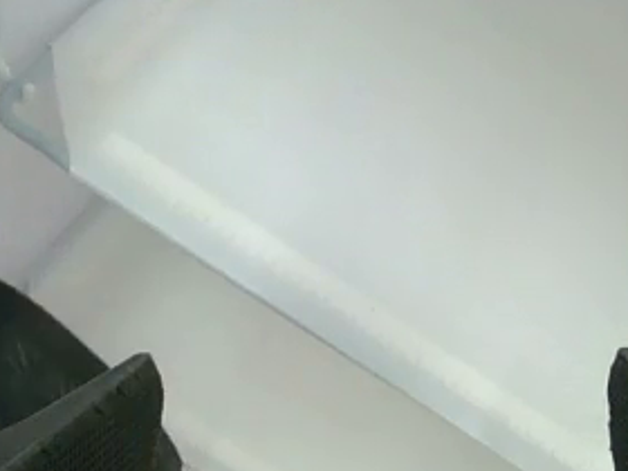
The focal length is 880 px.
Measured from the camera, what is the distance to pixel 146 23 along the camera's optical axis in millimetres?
241

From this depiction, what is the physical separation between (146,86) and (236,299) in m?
0.160

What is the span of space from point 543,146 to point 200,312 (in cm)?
16.7

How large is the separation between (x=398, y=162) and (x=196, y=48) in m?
0.063

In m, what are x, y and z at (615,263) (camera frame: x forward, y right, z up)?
(0.255, 0.090, -0.008)

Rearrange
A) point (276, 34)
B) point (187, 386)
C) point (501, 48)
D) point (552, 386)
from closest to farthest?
1. point (552, 386)
2. point (276, 34)
3. point (501, 48)
4. point (187, 386)

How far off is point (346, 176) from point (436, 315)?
4.5 centimetres

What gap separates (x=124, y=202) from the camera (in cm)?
21.7

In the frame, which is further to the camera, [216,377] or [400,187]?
[216,377]

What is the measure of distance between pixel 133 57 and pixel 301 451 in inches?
7.33

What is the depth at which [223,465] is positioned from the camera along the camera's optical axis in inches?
13.68

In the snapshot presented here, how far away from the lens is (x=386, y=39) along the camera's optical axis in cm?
26.7

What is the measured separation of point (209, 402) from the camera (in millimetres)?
355

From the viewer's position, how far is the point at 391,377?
0.217m

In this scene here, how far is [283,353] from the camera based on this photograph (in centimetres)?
37.3

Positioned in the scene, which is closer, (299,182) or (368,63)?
(299,182)

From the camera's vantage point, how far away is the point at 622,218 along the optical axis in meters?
0.265

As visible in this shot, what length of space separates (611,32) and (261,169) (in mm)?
149

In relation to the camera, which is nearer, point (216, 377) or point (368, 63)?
point (368, 63)

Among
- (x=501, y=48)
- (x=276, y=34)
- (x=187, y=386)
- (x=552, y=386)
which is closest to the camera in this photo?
(x=552, y=386)

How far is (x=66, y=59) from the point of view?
228mm

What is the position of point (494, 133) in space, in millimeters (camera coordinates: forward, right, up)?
(263, 55, 31)

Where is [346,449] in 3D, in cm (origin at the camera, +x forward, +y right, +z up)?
(36.2, 1.4, -8.9)
